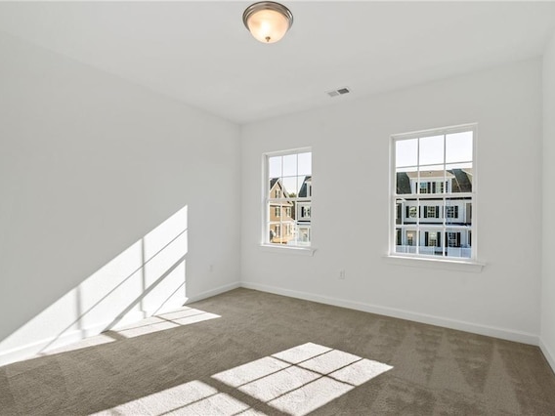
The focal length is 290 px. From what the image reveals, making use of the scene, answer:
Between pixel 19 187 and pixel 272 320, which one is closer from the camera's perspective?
pixel 19 187

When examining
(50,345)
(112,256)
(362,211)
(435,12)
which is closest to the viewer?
(435,12)

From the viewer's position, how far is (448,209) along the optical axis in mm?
3434

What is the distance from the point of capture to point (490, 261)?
3123 mm

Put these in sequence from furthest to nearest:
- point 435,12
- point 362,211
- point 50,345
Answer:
point 362,211 → point 50,345 → point 435,12

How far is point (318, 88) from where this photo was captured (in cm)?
367

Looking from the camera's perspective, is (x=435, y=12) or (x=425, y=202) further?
(x=425, y=202)

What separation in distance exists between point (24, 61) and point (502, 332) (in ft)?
17.7

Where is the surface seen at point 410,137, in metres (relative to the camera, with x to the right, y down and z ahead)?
(1.72, -0.91, 3.72)

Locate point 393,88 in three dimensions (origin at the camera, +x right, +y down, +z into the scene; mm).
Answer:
(1461, -1512, 3646)

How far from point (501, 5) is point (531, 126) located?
1.36 m

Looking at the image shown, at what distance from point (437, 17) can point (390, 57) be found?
2.00ft

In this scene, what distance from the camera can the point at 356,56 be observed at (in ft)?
9.53

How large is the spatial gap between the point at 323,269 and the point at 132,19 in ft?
11.9

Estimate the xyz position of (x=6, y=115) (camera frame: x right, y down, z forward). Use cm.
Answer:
(-239, -82, 255)

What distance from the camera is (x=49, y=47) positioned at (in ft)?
9.07

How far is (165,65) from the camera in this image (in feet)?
10.2

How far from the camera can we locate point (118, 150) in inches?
133

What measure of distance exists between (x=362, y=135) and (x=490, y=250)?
6.61ft

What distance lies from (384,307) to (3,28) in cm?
486

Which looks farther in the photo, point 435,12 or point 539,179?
point 539,179

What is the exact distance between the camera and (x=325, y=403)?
2020 millimetres

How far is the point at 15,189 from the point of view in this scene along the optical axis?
8.50 ft
